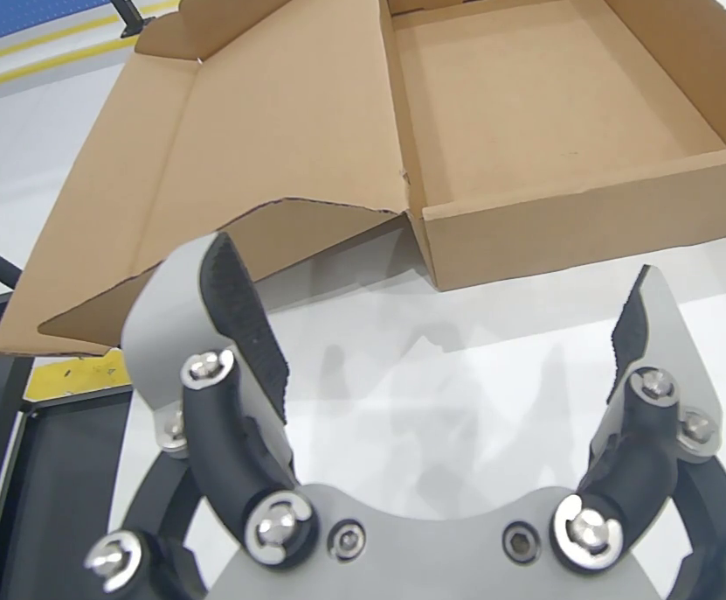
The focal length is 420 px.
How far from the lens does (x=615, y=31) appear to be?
306mm

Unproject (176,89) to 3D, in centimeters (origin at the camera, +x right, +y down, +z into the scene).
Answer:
(-17.9, -19.9, 39.1)

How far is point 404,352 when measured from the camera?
233 mm

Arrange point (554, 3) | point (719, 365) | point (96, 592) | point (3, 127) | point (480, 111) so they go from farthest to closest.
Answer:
1. point (3, 127)
2. point (554, 3)
3. point (480, 111)
4. point (719, 365)
5. point (96, 592)

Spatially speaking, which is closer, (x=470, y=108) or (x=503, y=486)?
(x=503, y=486)

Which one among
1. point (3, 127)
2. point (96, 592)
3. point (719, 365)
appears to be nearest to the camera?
point (96, 592)

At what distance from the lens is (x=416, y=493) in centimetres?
20.0

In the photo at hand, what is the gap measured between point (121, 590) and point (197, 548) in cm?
16.2

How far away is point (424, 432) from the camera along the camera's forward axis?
211 millimetres

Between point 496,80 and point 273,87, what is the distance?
175 millimetres

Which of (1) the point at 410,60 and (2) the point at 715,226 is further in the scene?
(1) the point at 410,60

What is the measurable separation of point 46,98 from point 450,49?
73.50 inches

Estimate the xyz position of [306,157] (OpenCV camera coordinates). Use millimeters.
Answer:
(-33, -82, 240)

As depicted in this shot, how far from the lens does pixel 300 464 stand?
0.219m

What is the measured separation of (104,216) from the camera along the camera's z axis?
1.063ft

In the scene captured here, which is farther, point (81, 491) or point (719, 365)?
point (81, 491)

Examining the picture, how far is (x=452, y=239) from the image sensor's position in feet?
0.647

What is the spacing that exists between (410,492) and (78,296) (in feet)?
0.815

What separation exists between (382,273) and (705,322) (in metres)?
0.178

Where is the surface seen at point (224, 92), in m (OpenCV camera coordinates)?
(-0.118, -0.176, 0.349)

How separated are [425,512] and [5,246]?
4.608ft

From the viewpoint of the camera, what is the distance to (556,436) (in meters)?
0.195

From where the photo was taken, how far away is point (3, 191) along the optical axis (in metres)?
1.307
